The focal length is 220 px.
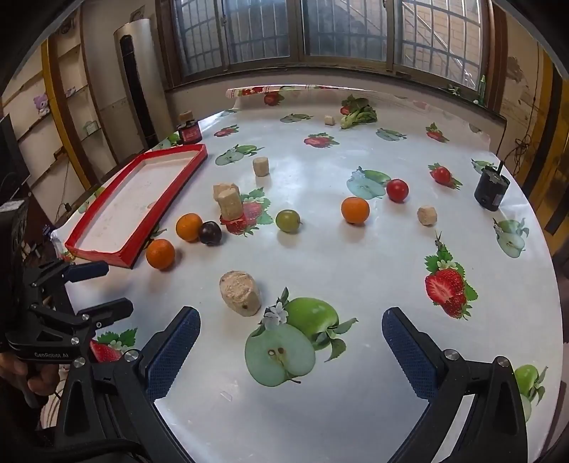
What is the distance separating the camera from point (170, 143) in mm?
495

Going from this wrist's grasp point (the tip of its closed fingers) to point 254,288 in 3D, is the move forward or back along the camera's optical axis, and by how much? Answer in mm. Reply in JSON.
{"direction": "forward", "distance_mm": 58}

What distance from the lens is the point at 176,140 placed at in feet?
1.660

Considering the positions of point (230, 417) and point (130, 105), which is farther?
point (130, 105)

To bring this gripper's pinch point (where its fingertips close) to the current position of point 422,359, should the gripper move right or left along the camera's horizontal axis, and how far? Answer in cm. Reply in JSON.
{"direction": "right", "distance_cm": 5.0}

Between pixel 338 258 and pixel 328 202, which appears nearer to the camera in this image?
pixel 338 258

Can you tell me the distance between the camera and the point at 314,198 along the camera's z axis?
0.296 m

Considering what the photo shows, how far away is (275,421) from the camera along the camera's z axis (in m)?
0.130

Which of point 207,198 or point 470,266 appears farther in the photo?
point 207,198

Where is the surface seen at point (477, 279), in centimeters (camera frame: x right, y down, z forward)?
(22.5, 4.1, 19.0)

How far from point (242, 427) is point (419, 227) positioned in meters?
0.292

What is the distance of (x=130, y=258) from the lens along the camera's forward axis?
0.230 meters

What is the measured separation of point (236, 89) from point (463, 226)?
72.8 centimetres

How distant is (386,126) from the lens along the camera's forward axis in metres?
0.497

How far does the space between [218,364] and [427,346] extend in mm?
163

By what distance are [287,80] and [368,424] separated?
65.03 inches

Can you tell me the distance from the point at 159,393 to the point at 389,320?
0.364 feet

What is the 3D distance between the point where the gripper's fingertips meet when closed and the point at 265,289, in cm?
8.5

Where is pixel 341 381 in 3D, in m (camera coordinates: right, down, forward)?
(0.041, 0.109, 0.149)

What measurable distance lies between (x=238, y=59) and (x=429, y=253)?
1.984 m

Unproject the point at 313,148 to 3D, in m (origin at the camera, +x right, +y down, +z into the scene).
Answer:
(0.047, -0.191, 0.400)

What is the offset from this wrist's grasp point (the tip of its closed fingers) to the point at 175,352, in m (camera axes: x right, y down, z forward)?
(-0.051, 0.010, -0.050)

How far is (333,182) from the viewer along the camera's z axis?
320mm

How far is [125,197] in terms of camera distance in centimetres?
35.0

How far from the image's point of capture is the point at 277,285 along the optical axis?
0.213 metres

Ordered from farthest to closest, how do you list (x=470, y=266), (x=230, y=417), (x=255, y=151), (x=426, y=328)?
1. (x=255, y=151)
2. (x=470, y=266)
3. (x=426, y=328)
4. (x=230, y=417)

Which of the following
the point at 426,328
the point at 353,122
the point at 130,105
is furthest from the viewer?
the point at 130,105
